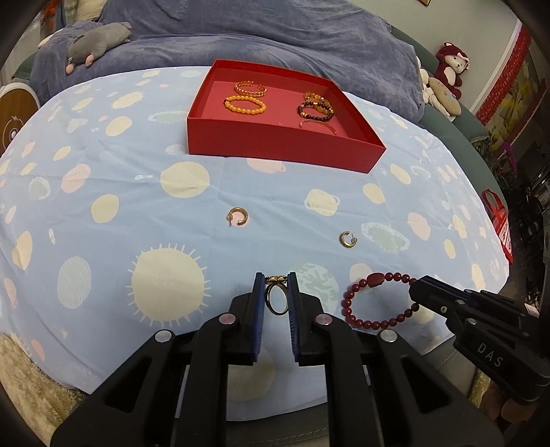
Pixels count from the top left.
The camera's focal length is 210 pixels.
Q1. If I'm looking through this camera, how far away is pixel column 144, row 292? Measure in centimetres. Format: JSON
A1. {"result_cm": 13.3}

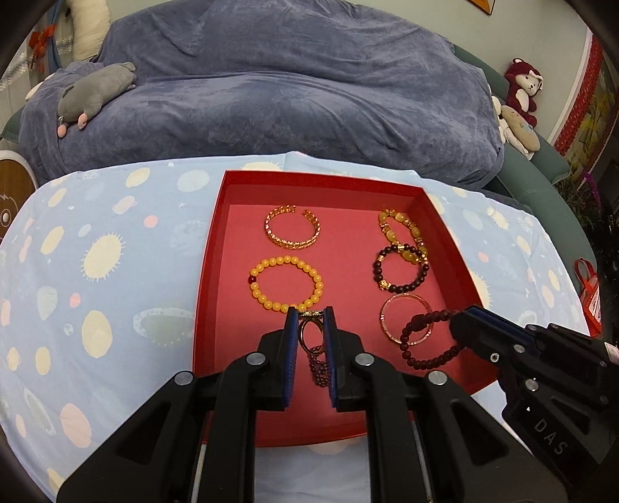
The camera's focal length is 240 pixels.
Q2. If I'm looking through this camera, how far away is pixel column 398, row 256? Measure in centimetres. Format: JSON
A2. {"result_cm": 26.0}

